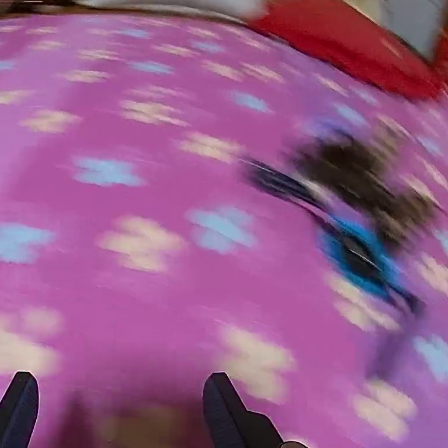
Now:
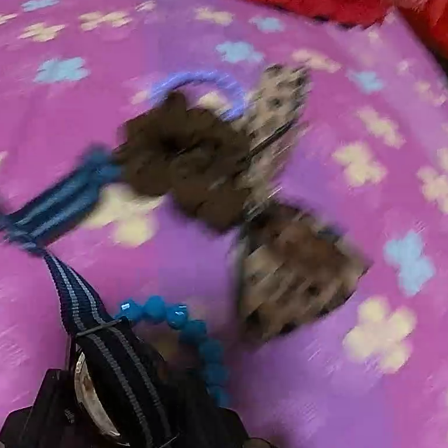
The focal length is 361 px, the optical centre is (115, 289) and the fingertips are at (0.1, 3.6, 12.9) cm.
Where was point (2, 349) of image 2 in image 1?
[271, 242]
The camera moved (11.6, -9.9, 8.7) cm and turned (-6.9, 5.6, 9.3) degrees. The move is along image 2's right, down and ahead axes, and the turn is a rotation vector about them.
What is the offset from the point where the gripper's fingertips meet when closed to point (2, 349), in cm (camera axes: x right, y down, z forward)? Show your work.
Match in image 1: (271, 242)
Lens distortion: too large to triangulate
Depth by eye ≈ 13.8 cm
Right of the camera ≈ -4.5 cm
Down from the camera ≈ 2.4 cm
Offset = (right, down, depth) − fingertips = (-4.5, 2.4, 13.8) − (0.1, 3.6, 12.9) = (-4.6, -1.2, 0.9) cm
Between the fingers? maybe
